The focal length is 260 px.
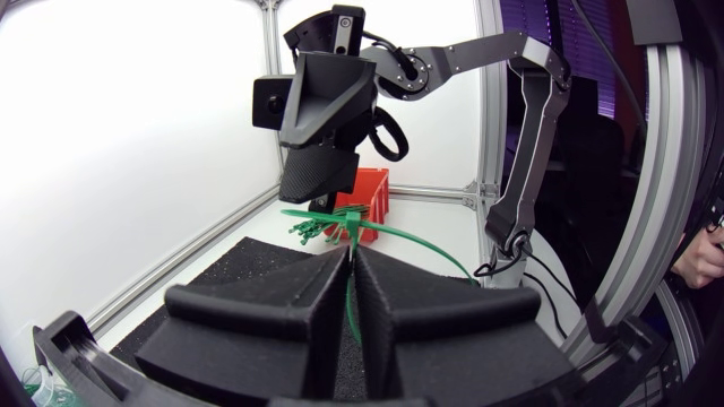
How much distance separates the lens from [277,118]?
0.656 ft

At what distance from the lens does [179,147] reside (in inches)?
22.32

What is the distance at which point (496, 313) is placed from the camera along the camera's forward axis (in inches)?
1.47

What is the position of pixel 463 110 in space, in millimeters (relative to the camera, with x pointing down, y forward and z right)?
(-221, 690, 332)

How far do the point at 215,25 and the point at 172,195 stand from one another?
51.9 cm

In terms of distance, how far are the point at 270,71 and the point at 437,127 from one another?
0.613 m

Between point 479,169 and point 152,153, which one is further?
point 479,169

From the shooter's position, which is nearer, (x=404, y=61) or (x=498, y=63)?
(x=404, y=61)

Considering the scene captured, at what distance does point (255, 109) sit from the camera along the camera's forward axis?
0.198 m

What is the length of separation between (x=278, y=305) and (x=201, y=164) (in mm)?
739

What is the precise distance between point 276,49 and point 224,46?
0.216m

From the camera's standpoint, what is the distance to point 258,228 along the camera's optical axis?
722 millimetres

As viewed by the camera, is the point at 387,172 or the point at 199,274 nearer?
the point at 199,274

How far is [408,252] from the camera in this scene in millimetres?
565

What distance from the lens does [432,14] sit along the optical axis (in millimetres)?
609

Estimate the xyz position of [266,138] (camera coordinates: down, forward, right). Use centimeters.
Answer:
(-17.0, 90.1, -31.3)

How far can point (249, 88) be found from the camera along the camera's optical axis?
787 millimetres
